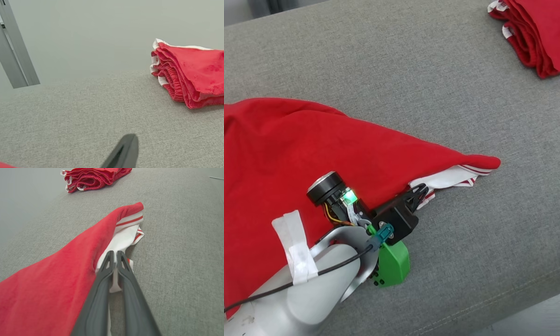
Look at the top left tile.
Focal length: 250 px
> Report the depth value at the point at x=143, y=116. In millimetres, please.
318mm
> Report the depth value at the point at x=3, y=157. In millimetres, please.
296mm
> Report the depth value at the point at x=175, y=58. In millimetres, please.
344mm
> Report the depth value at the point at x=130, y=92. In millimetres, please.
390mm
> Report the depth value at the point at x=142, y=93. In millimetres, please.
380mm
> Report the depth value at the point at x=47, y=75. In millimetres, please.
793mm
